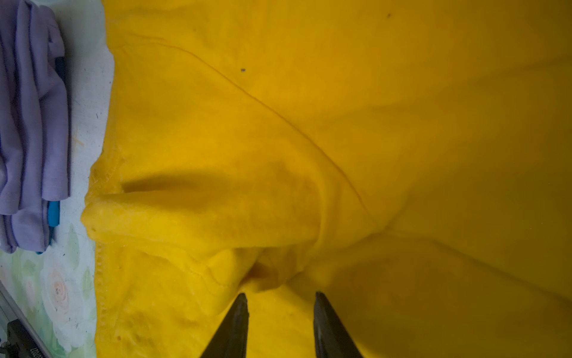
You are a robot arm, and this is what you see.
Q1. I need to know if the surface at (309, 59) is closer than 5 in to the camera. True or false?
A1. True

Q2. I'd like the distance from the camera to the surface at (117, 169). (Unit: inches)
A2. Approximately 6.3 in.

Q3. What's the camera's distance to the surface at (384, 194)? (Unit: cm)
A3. Depth: 7.7 cm.

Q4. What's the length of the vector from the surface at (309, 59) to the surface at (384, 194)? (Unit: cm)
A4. Roughly 6.3 cm.

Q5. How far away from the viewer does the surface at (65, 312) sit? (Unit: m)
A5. 0.240 m.

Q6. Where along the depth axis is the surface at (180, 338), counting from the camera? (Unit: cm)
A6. The surface at (180, 338) sits about 14.4 cm away.

